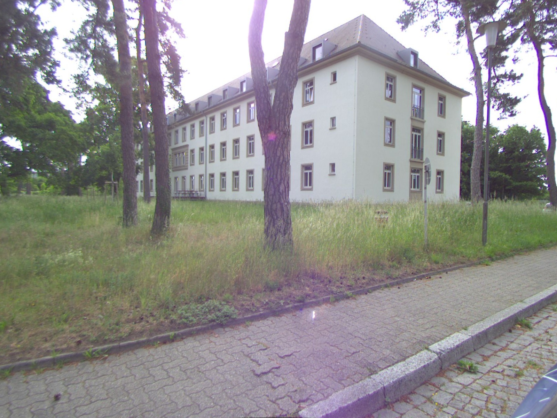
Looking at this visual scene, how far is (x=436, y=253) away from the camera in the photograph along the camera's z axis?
7313 mm

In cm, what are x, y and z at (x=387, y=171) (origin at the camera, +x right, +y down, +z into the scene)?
(884, -293, 2800)

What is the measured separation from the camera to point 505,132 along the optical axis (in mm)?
72464

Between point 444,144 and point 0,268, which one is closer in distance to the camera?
point 0,268

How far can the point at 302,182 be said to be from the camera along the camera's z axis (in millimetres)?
29981

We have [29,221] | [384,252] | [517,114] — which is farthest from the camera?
[517,114]

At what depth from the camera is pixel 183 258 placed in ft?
19.0

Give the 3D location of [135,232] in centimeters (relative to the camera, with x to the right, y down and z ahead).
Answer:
(-380, 60, 914)

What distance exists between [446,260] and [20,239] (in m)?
10.2

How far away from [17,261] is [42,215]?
30.9 ft

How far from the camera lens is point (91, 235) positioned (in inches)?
398

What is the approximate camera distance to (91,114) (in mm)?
5230

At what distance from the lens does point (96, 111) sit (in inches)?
210

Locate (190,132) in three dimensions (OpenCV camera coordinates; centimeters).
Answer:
(-1236, -1037, 4833)

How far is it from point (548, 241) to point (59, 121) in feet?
148

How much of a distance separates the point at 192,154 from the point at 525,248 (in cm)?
4427

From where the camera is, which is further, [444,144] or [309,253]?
[444,144]

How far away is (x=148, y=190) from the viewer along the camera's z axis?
207ft

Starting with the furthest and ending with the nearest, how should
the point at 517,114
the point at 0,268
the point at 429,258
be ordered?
the point at 517,114, the point at 429,258, the point at 0,268

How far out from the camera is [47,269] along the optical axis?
529 centimetres

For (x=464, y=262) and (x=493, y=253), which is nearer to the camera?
(x=464, y=262)

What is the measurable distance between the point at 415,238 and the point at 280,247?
3.75 metres

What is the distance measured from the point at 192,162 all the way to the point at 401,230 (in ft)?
144
